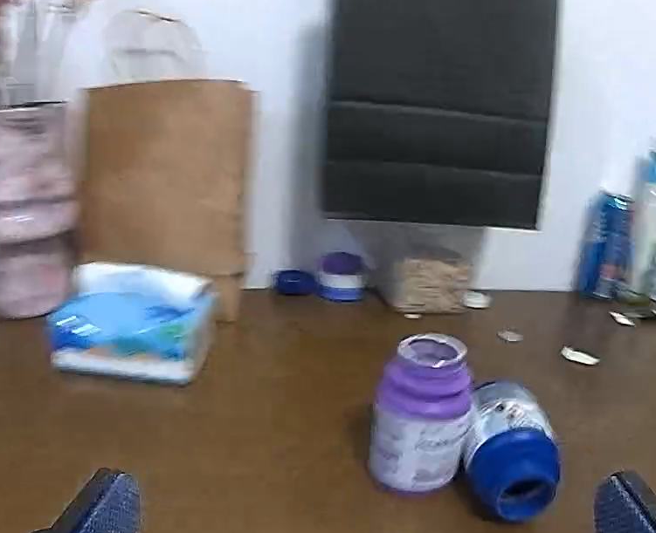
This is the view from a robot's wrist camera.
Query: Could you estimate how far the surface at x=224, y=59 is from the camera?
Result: 63.6 centimetres.
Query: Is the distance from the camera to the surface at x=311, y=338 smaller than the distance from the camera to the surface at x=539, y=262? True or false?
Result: True.
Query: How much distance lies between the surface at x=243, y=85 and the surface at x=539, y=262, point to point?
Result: 49.4 centimetres.
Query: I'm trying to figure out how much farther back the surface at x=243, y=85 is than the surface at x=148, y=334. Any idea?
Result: 10.2 centimetres.
